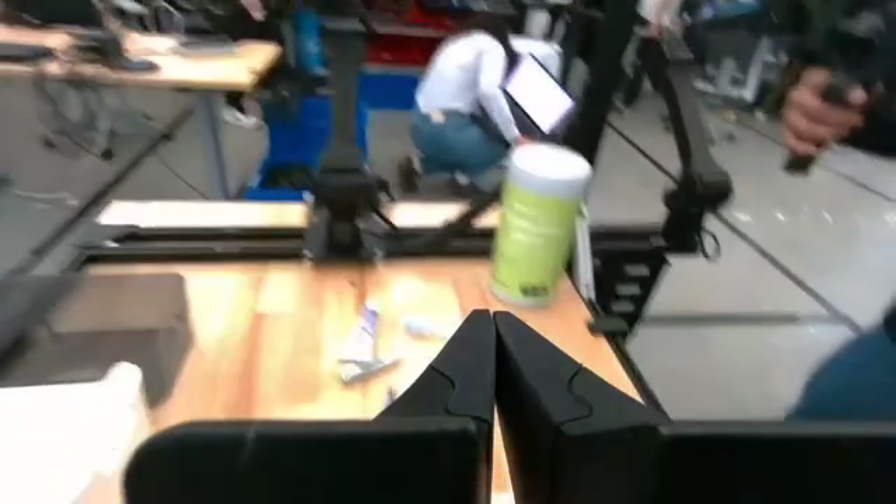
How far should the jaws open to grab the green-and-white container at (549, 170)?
Probably around 0.098 m.

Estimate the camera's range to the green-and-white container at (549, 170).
Close to 0.562 m.

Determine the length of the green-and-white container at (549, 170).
0.230 m.

